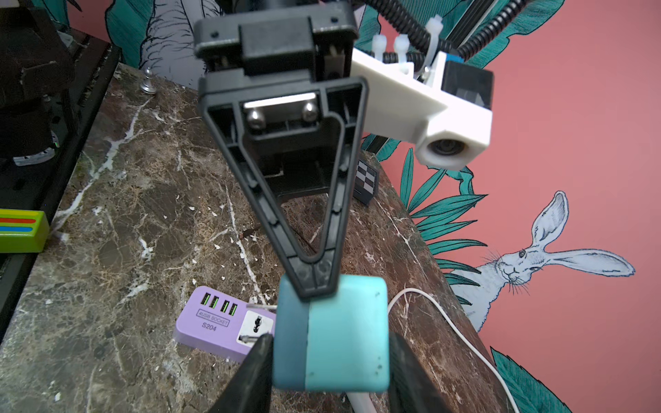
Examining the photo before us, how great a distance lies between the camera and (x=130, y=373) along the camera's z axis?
0.212 meters

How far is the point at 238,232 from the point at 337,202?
0.983ft

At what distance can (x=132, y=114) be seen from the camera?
1.262 feet

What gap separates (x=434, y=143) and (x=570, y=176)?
532mm

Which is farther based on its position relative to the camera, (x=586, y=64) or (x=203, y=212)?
(x=586, y=64)

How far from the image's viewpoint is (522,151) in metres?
0.519

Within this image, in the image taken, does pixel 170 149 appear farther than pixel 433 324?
No

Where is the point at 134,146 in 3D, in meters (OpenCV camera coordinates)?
(-0.294, -0.094, 0.353)

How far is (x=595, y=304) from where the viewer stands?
0.414 m

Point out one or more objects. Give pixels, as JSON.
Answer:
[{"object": "teal charger adapter", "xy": [343, 332]}]

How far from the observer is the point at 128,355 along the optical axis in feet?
0.717

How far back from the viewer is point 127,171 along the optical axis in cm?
32.4

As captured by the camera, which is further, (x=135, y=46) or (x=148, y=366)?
(x=135, y=46)

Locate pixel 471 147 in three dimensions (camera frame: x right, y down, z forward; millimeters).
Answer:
(75, -31, 121)

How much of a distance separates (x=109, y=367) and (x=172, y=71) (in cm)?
54.4

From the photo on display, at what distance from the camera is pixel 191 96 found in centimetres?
49.4

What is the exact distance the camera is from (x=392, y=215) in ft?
2.099

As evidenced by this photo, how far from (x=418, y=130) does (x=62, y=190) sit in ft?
1.275
